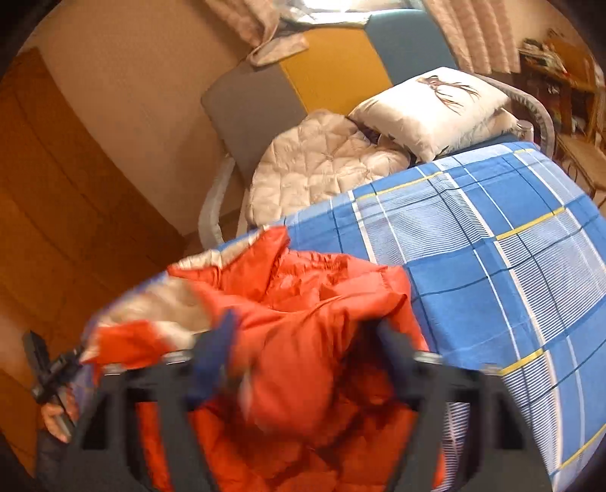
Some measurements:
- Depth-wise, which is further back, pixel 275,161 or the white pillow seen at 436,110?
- Pixel 275,161 is further.
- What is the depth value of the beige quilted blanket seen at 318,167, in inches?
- Roughly 29.1 inches from the viewpoint.
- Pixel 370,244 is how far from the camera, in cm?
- It's roughly 31.5 centimetres from the lens.
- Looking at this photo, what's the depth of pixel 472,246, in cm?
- Approximately 23.7 centimetres.
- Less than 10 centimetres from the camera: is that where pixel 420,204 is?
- no
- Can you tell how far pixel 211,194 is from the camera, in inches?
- 29.8 inches, roughly.
